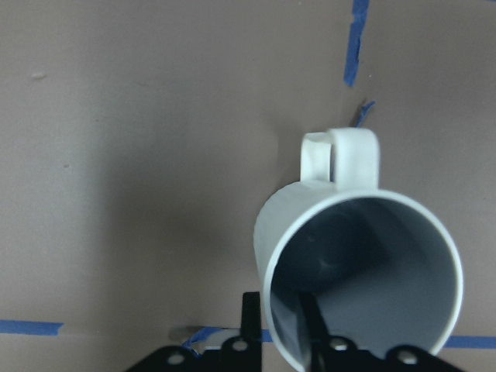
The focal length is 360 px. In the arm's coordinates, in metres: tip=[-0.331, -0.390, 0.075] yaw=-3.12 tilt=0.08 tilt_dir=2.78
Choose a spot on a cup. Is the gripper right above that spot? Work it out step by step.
Cup: at (338, 238)
Where the gripper would land: (277, 316)
Error right in the image ≈ 0.046 m
Error up in the image ≈ 0.016 m
Image right, in the arm's axes = (cos(yaw), sin(yaw)) = (cos(-3.12), sin(-3.12)) = (-1.000, -0.022)
Image up, in the arm's axes = (-sin(yaw), cos(yaw)) = (0.022, -1.000)
Move = error right * image right + error up * image up = 0.046 * (-1.000, -0.022) + 0.016 * (0.022, -1.000) = (-0.046, -0.017) m
Target = tip + move = (-0.331, -0.390) + (-0.046, -0.017) = (-0.377, -0.407) m
Length of the move = sqrt((-0.046)^2 + (-0.017)^2) = 0.049 m
Lined up (within 0.02 m)? 0.049 >= 0.02, so no
